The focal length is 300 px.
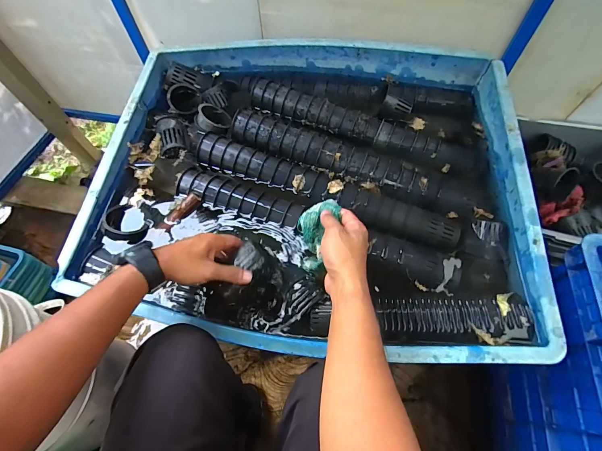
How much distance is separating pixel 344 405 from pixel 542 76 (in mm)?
868

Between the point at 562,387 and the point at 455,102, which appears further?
the point at 455,102

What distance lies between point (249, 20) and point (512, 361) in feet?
2.856

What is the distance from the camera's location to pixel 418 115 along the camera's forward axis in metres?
0.674

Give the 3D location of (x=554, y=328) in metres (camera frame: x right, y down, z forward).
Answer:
(0.359, 0.146, 0.427)

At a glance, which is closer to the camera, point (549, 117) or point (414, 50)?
point (414, 50)

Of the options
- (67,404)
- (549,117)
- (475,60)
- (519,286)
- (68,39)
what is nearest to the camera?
(67,404)

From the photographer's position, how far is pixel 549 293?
44.5 centimetres

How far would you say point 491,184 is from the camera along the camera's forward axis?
0.591 metres

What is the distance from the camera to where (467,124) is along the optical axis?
66.3 centimetres

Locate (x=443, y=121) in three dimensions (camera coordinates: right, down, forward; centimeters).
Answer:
(31.3, -23.0, 66.6)

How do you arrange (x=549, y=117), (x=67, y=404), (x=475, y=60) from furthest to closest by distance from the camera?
(x=549, y=117) → (x=475, y=60) → (x=67, y=404)

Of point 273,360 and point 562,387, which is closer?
point 562,387

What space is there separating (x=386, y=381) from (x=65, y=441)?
66.0 centimetres

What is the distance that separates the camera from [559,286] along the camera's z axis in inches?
20.43

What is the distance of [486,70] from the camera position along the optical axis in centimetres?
64.7

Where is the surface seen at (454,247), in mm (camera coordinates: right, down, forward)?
(277, 40, 545)

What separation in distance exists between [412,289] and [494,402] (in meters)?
0.417

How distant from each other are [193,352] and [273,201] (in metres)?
0.293

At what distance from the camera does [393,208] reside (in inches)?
22.47

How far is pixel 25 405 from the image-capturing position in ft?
0.872

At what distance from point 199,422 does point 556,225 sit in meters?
0.818

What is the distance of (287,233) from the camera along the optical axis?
21.35 inches
